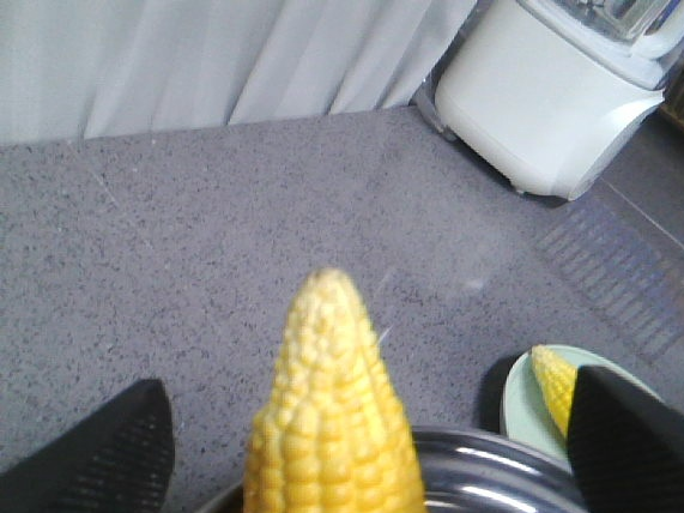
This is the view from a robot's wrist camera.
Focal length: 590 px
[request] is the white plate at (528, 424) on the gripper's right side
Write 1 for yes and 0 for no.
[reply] 1
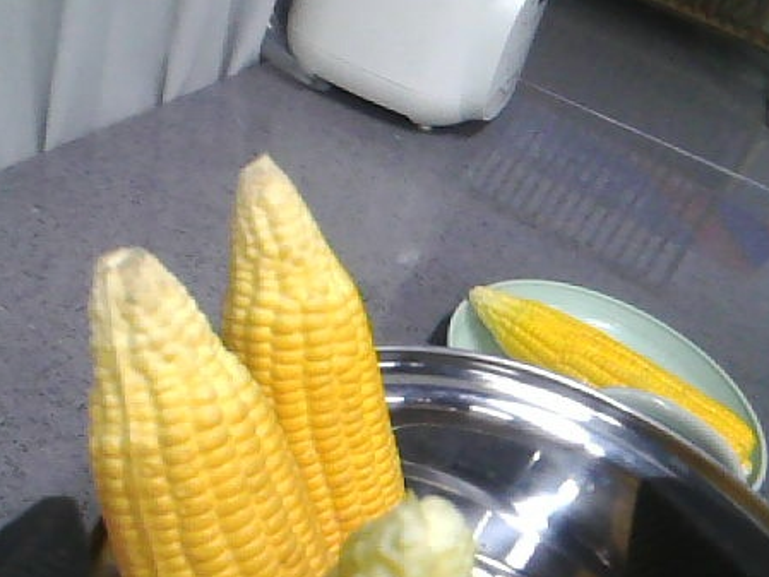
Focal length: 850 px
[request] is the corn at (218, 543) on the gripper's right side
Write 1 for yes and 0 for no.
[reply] 0
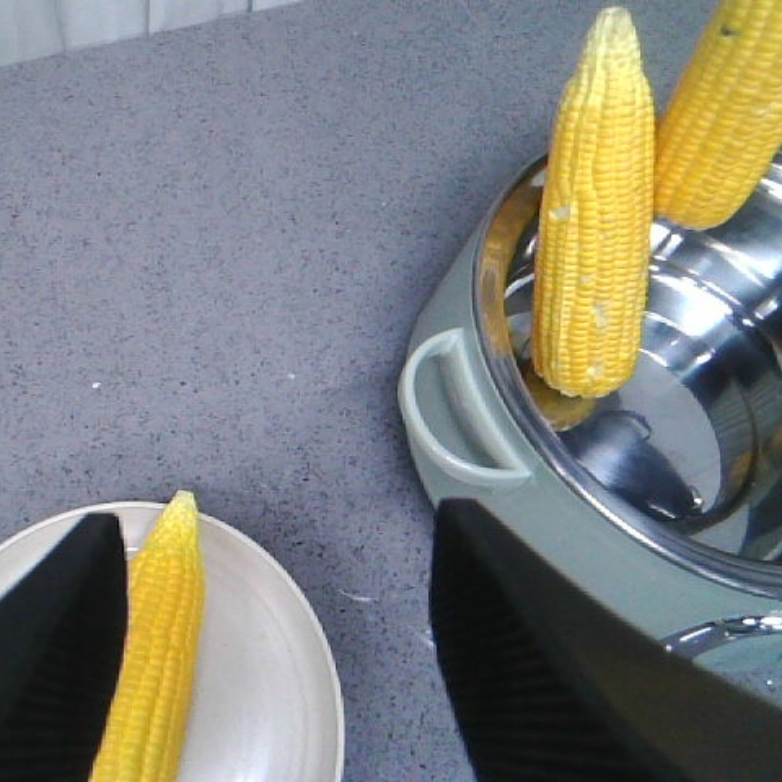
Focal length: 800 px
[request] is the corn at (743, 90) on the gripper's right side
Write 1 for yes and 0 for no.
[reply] 1
